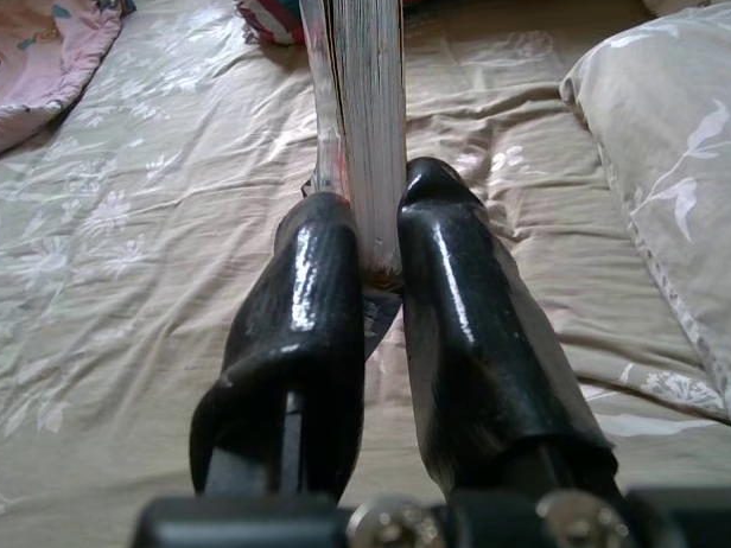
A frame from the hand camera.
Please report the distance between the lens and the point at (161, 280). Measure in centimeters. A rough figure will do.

About 57 cm.

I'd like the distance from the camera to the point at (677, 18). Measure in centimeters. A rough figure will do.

About 53 cm.

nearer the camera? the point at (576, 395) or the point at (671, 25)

The point at (576, 395).

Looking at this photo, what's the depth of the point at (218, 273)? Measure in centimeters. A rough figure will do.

About 56 cm.

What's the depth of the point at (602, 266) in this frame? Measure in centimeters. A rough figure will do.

About 48 cm.

